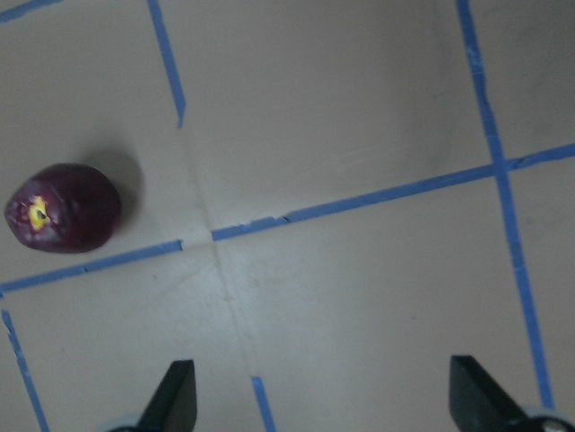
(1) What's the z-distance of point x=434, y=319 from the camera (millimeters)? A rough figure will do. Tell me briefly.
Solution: About 359 millimetres.
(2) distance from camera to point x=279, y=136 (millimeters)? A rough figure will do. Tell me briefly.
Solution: Roughly 355 millimetres.
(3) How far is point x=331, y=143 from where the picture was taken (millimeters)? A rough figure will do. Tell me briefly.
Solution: It's about 349 millimetres away.
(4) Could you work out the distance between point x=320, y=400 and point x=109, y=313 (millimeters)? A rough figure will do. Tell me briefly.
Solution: Close to 216 millimetres.
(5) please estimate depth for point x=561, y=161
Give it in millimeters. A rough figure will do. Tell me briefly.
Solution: Looks like 327 millimetres.
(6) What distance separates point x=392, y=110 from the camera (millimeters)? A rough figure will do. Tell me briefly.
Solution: It's about 339 millimetres away.
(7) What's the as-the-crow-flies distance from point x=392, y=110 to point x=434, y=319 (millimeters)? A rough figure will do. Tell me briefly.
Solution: 181 millimetres or so.
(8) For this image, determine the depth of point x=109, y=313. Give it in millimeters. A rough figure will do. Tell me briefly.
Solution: The depth is 403 millimetres.
